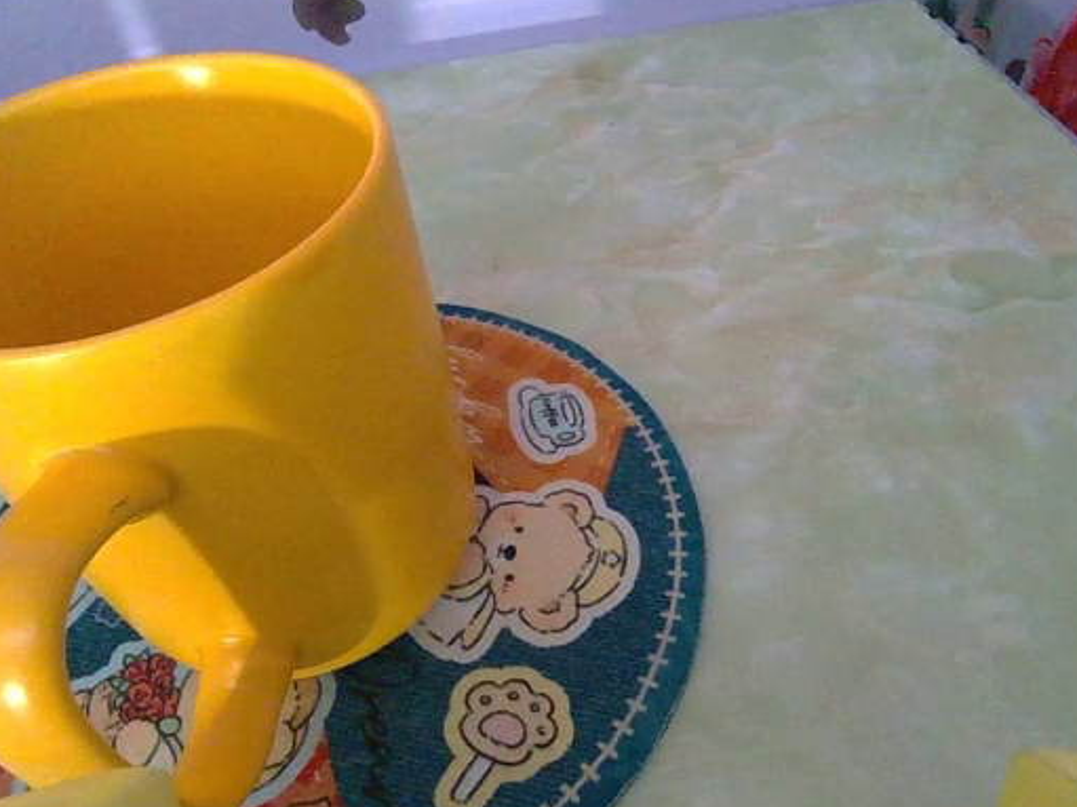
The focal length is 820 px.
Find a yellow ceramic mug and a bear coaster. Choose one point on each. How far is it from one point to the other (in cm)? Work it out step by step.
Yellow ceramic mug: pixel (167, 319), depth: about 9.8 cm
Bear coaster: pixel (437, 770), depth: about 16.1 cm
Offset across the image: about 8.0 cm
Depth offset = 16.1 - 9.8 = 6.3 cm
Straight-line distance = sqrt(offset across the image^2 + depth offset^2) = sqrt(8.0^2 + 6.3^2) = 10.2 cm
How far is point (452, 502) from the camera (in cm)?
16.6
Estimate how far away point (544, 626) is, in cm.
18.0
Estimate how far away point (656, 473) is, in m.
0.205
